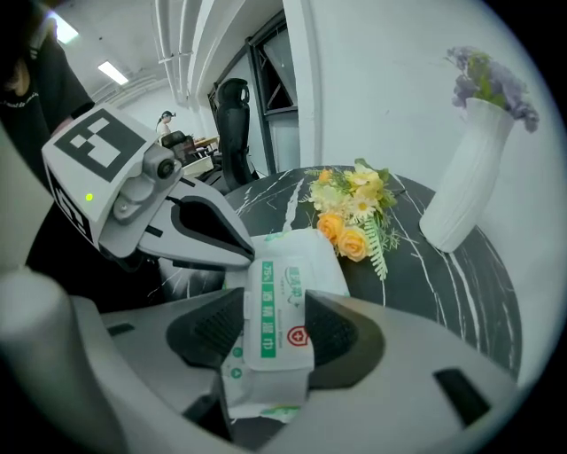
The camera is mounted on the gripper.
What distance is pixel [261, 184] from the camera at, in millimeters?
369mm
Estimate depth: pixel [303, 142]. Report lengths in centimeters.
62.5cm
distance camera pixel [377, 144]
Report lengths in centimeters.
37.1cm
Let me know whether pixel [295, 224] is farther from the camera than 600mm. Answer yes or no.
no
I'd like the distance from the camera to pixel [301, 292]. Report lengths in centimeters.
10.6cm
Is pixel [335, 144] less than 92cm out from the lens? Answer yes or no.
yes
